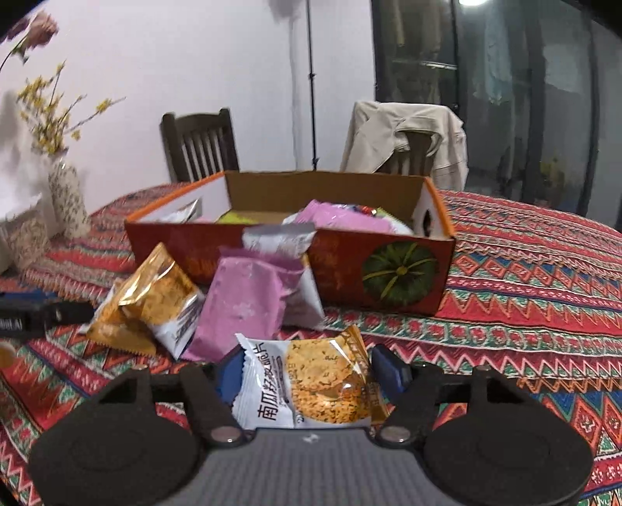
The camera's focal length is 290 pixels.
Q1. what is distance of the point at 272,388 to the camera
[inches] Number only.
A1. 4.6

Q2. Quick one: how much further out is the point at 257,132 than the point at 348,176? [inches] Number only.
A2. 36.7

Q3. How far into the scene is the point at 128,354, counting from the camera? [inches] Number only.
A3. 7.7

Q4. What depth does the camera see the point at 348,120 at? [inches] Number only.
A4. 63.4

